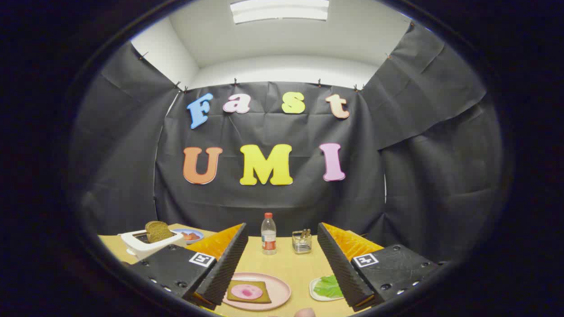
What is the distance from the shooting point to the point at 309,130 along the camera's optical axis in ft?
3.57

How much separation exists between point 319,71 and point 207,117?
1341mm

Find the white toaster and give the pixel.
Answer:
[146,243]

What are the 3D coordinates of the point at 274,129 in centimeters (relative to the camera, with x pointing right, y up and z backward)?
(-5.5, 24.8, -107.0)

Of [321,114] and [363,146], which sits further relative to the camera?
[321,114]

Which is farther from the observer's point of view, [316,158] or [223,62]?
[223,62]

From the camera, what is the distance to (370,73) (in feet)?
4.59

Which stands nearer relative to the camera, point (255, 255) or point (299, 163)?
point (255, 255)

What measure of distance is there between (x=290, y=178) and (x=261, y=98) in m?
0.80

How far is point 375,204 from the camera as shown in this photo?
86.8cm

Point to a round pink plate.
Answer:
(277, 291)

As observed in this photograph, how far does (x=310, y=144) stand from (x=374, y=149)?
0.53 metres

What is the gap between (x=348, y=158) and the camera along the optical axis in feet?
3.30

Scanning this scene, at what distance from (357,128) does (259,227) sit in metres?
1.14

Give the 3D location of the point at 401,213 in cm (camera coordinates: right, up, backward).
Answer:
(80.0, -42.6, -65.8)

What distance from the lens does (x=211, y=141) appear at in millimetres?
1004

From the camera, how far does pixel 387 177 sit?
2.862 feet

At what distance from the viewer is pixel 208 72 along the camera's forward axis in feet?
4.69

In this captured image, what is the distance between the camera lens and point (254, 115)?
1091mm

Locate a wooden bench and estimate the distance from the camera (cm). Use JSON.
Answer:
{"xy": [289, 266], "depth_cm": 38.3}
